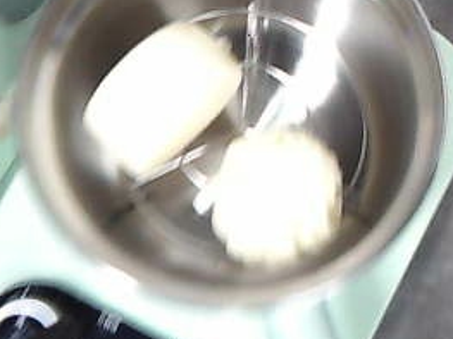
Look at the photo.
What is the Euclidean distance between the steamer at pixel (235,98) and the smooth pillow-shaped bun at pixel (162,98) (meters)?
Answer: 0.034 meters
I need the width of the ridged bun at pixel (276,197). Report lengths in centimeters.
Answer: 4.9 centimeters
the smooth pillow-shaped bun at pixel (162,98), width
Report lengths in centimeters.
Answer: 4.3 centimeters
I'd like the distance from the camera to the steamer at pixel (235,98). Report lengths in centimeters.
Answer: 31.4 centimeters
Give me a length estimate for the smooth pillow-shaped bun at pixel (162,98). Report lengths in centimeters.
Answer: 6.4 centimeters
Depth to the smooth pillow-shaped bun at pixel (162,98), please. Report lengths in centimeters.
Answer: 29.1 centimeters
